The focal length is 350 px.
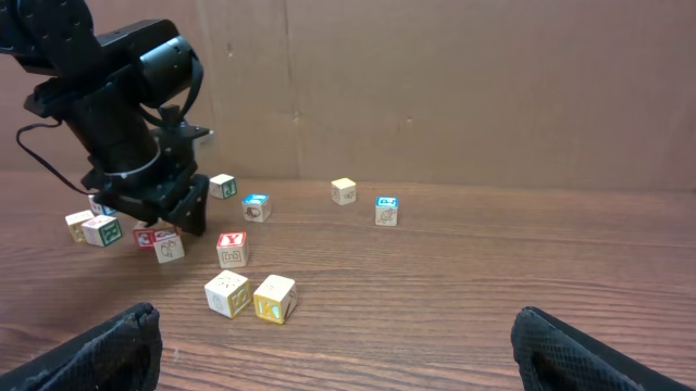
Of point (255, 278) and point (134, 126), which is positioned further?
point (255, 278)

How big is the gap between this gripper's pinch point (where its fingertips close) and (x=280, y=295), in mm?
245

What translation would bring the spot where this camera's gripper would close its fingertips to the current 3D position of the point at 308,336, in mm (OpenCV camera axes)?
(-33, 94, 225)

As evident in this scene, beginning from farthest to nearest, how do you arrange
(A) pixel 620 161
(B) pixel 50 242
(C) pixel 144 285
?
(A) pixel 620 161, (B) pixel 50 242, (C) pixel 144 285

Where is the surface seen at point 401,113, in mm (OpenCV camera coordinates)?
(93, -132, 579)

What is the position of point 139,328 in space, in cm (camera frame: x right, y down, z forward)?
(-4.9, 3.2, 8.3)

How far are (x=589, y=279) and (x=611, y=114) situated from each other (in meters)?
0.30

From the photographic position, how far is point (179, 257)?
0.44 m

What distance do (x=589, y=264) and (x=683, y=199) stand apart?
0.29 m

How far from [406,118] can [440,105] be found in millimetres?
58

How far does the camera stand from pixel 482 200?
0.56 m

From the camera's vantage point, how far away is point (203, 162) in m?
0.67

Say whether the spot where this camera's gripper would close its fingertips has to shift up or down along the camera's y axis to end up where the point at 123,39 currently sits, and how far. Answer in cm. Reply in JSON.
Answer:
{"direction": "up", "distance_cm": 16.6}

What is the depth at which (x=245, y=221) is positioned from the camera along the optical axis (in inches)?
20.29

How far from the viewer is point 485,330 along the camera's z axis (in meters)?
0.32

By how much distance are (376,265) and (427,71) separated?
0.32 metres

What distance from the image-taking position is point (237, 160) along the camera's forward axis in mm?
658

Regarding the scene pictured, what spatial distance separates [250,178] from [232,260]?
27.8cm

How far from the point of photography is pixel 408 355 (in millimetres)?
299

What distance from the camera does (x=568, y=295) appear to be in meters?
0.36

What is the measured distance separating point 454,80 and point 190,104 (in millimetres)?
384

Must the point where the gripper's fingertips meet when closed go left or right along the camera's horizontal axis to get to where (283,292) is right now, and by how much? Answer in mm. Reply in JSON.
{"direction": "left", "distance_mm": 57}

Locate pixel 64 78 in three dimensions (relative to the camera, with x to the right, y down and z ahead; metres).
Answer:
(-0.212, -0.087, 0.264)

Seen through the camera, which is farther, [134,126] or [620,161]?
[620,161]

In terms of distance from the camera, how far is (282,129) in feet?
2.03

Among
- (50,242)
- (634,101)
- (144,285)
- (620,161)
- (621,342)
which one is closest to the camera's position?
(621,342)

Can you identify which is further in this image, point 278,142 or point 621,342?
point 278,142
